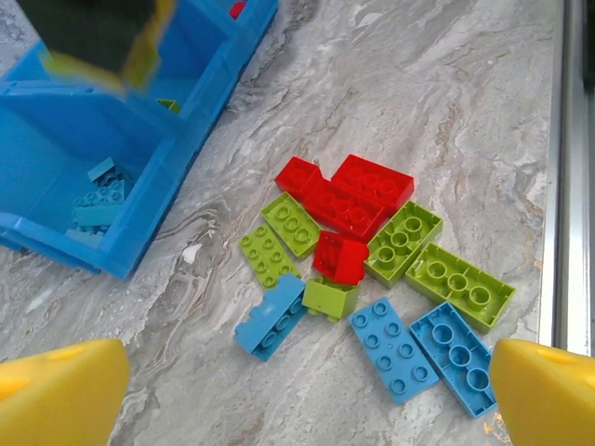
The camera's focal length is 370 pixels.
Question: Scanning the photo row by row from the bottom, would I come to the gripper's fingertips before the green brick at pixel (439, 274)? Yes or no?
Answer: yes

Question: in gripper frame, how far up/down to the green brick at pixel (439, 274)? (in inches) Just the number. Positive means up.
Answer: -3.0

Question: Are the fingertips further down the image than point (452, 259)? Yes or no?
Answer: yes

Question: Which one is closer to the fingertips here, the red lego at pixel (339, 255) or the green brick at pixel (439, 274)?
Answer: red lego

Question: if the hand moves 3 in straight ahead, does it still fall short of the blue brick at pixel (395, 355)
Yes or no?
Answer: yes

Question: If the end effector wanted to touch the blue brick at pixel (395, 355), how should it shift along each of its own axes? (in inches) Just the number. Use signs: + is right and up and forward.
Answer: [2.3, -4.3, 4.3]

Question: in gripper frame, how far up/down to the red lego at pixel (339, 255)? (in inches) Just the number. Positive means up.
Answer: -2.4

